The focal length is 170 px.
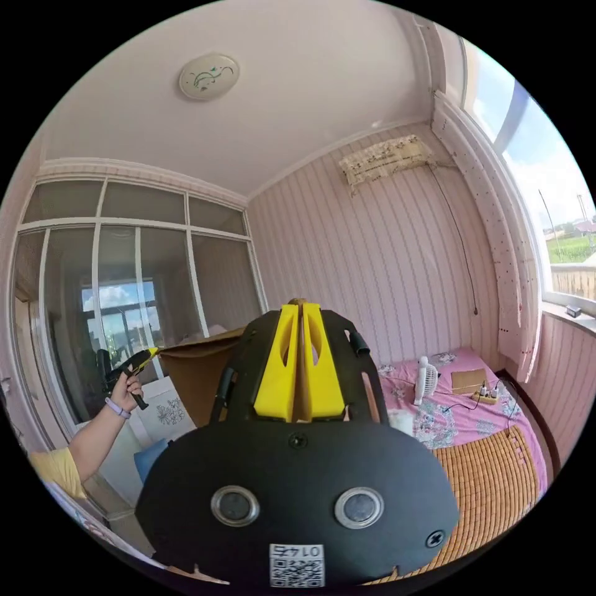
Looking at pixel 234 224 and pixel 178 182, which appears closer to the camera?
pixel 178 182

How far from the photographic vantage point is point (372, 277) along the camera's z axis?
1.75 m

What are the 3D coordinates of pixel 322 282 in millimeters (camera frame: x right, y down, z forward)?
(306, -270, 2054)

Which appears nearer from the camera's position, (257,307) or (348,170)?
(348,170)

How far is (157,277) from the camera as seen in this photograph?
1456mm

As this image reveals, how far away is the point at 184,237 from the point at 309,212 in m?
1.57

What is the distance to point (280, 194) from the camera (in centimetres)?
222.5

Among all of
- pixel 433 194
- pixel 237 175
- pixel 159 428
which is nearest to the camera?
pixel 159 428

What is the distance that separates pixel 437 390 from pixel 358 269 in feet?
4.54

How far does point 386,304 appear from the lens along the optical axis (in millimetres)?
1706

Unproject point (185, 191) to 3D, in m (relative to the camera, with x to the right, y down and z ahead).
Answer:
(-1.401, -1.429, 1.668)

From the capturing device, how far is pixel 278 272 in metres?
2.37

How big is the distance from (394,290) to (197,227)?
2.41 metres

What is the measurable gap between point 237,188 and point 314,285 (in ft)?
6.30

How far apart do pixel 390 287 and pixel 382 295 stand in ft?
0.41

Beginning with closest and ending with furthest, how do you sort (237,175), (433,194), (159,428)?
(159,428), (433,194), (237,175)

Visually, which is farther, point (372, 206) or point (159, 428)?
point (372, 206)

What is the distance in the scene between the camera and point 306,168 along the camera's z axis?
77.77 inches

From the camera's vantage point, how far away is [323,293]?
81.20 inches

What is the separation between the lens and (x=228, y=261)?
2260 mm

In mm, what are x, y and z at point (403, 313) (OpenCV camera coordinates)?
(1114, 87, 1621)

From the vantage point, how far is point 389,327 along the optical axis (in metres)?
1.72

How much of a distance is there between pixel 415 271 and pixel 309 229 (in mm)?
1327
